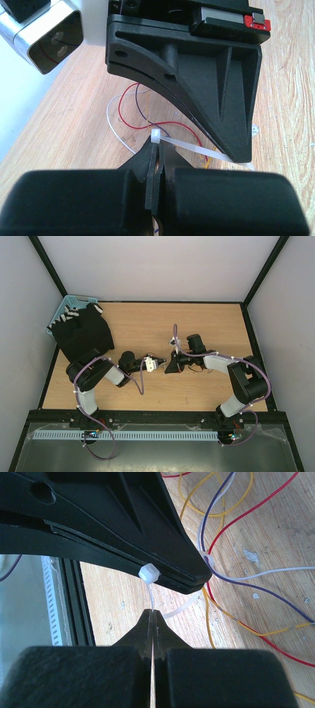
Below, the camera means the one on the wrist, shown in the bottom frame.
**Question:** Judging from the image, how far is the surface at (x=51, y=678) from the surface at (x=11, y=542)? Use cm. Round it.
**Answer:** My estimate is 10 cm.

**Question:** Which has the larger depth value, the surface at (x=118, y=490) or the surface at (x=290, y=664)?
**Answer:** The surface at (x=290, y=664) is deeper.

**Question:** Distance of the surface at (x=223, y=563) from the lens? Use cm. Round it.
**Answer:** 19 cm.

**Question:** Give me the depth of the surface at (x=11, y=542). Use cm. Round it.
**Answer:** 10 cm from the camera.

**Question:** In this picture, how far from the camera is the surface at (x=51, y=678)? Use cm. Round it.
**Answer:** Maybe 3 cm.

